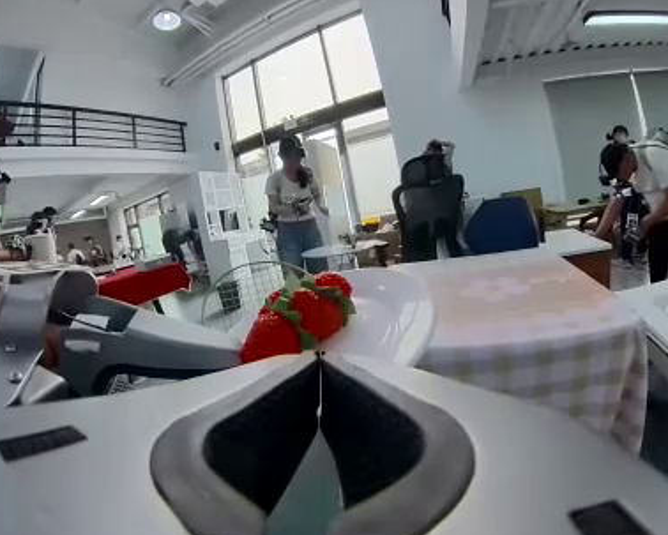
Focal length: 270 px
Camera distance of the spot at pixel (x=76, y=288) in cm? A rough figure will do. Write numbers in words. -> twelve centimetres
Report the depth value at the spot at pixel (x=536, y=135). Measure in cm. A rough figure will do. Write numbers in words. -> three hundred seventeen centimetres
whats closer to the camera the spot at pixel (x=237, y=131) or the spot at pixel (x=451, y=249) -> the spot at pixel (x=451, y=249)
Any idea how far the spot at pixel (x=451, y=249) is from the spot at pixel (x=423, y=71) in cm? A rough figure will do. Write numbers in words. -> three hundred fifty-eight centimetres
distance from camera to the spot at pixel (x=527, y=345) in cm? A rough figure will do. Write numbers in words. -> forty-three centimetres
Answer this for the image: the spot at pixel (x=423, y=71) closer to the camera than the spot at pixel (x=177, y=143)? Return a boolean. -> true
